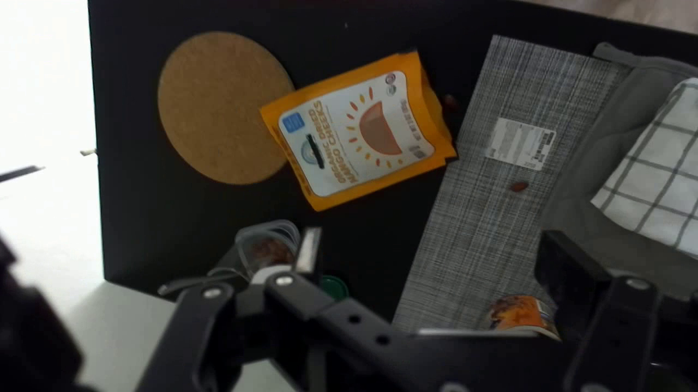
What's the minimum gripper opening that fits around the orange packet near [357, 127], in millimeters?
184
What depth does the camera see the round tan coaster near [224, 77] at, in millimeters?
457
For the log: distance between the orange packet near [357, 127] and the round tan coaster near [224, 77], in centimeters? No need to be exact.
17
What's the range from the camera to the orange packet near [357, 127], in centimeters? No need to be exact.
42
